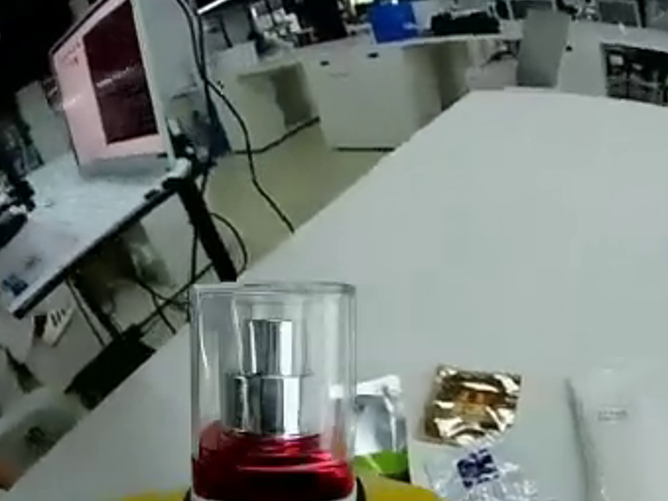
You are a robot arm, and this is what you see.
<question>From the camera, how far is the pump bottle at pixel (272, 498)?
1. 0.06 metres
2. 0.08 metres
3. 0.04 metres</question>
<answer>2</answer>
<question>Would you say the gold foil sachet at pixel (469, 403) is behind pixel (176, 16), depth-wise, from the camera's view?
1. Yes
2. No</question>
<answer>2</answer>
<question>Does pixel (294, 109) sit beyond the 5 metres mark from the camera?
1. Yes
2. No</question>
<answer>2</answer>
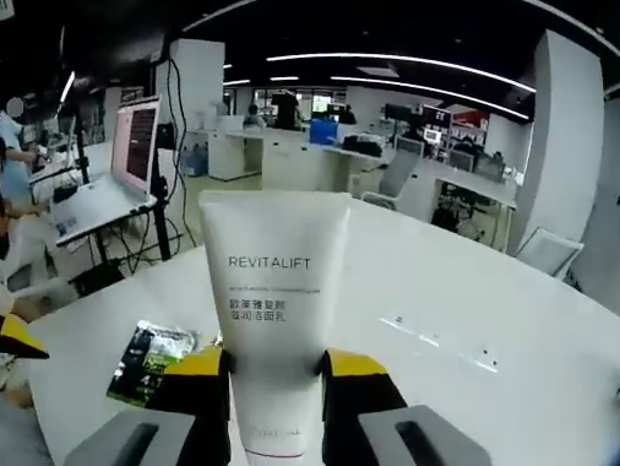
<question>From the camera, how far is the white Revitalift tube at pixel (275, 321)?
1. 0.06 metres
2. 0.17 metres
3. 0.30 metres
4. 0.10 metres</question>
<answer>4</answer>
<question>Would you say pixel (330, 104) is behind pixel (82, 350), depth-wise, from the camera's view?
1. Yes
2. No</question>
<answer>1</answer>
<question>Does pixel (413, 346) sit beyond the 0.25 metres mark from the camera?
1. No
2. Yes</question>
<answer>2</answer>
